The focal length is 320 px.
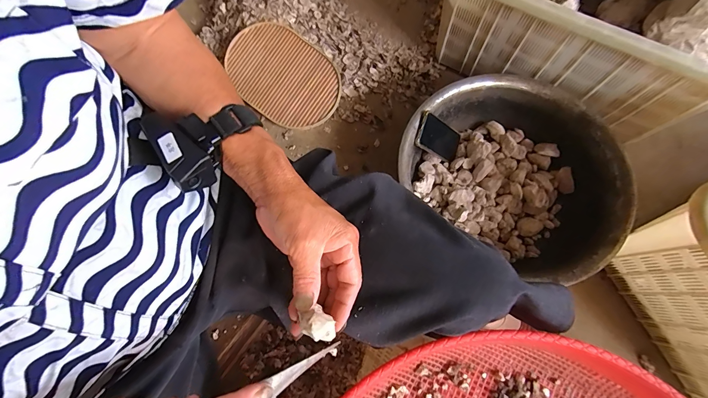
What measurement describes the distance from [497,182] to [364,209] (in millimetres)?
504

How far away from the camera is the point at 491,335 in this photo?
32.0cm

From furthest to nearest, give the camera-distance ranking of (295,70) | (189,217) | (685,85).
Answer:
(295,70) → (685,85) → (189,217)

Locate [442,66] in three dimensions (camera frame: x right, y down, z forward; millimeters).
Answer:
(242, -360, 864)

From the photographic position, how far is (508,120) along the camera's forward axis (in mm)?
762

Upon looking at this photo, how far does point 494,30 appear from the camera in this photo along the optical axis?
2.226 feet

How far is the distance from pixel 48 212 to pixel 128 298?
0.09 meters

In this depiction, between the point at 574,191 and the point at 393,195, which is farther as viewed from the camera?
the point at 574,191

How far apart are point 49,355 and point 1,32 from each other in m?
0.20

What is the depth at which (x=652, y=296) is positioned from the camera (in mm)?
583

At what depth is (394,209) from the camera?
1.026 feet

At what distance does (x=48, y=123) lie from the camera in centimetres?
15.7

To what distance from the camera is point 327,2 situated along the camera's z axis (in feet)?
2.98

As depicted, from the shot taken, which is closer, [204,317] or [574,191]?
[204,317]

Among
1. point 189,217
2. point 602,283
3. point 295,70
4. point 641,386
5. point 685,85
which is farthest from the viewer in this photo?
point 295,70

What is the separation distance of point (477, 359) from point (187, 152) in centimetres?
36.7

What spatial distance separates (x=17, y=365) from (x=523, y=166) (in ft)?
2.73

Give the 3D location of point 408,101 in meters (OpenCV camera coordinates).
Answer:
(0.141, -0.256, 0.831)

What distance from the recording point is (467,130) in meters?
0.79

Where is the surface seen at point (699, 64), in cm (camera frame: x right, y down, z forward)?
(55.9, -21.7, 51.5)

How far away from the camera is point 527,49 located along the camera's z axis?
67.4cm

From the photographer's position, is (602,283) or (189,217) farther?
(602,283)

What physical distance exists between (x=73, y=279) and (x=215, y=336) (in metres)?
0.22
